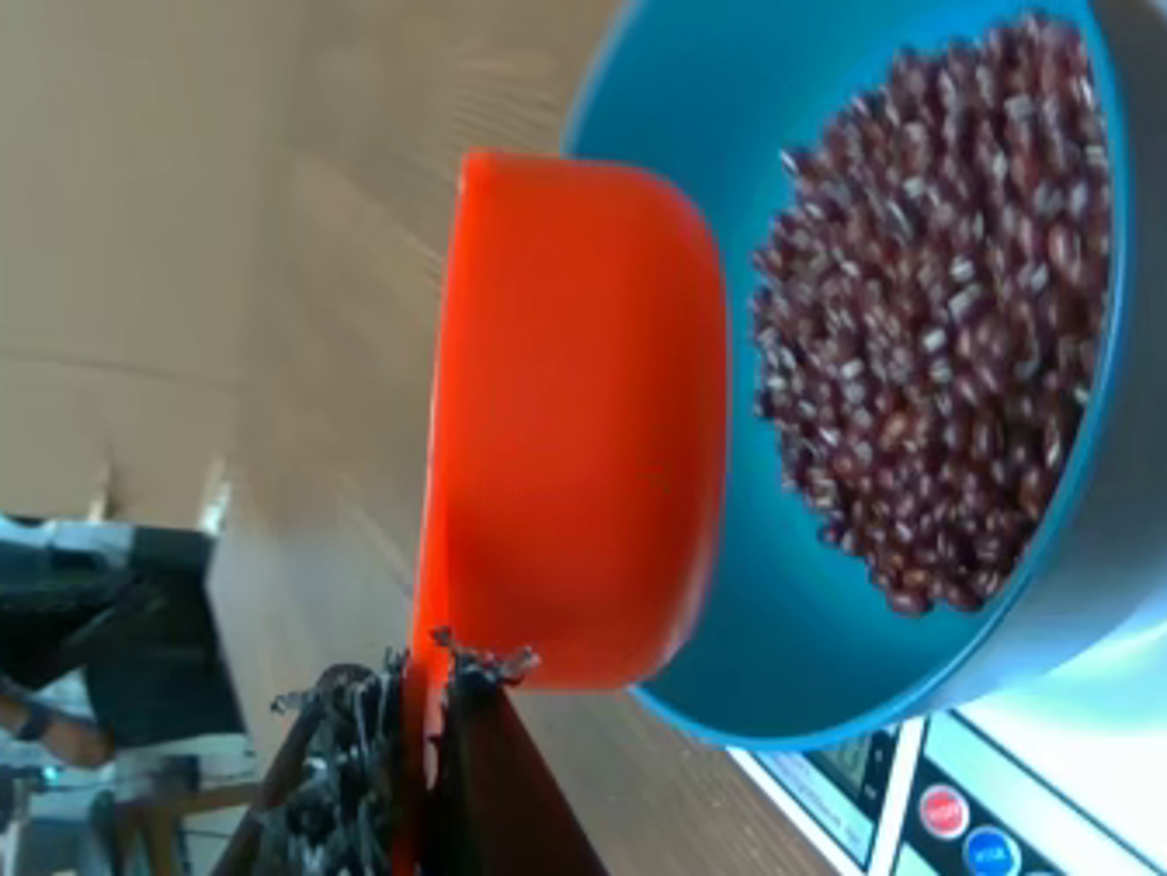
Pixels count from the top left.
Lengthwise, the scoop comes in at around 0.057m.
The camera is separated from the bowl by 0.264m.
